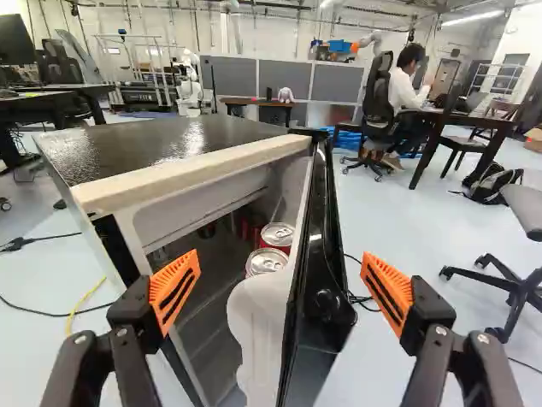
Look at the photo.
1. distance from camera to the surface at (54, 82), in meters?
About 1.822 meters
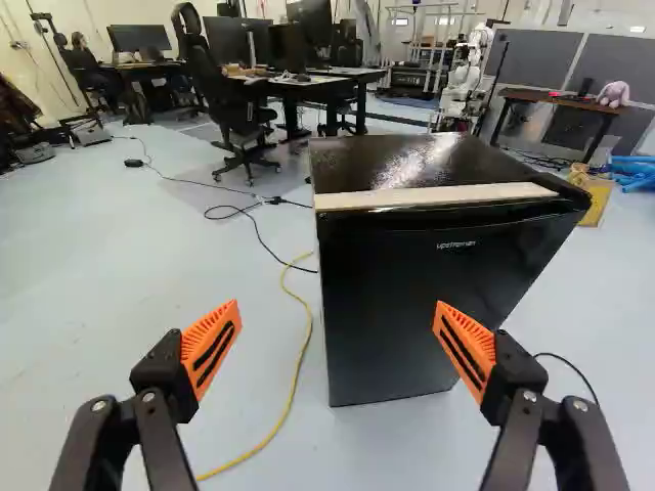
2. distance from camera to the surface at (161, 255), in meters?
About 1.486 meters
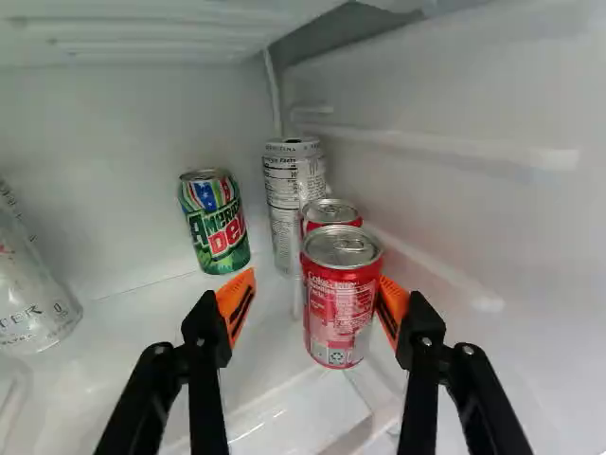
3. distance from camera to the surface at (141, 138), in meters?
About 0.231 meters
